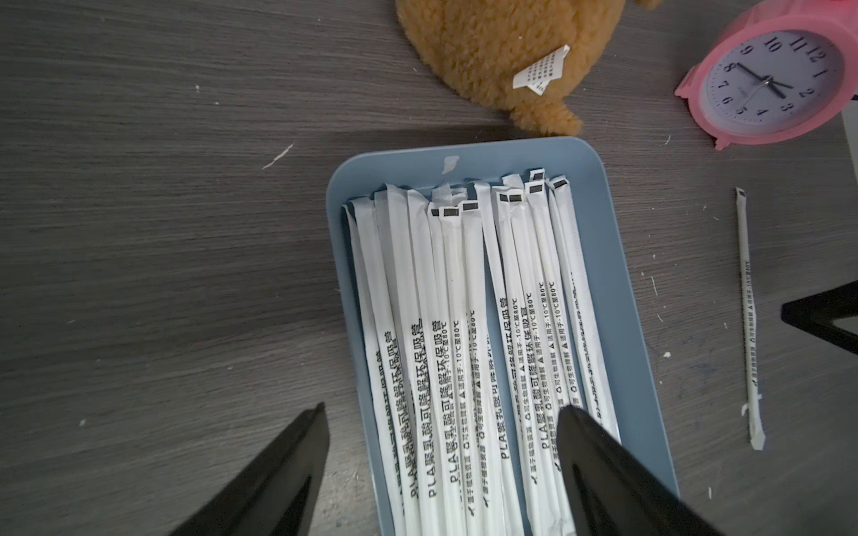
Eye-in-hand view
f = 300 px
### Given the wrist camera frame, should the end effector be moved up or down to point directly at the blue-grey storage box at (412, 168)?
The gripper should go up.

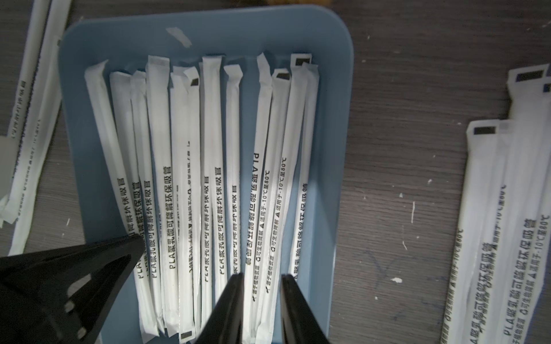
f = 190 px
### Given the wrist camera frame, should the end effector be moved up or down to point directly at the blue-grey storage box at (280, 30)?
The gripper should go up.

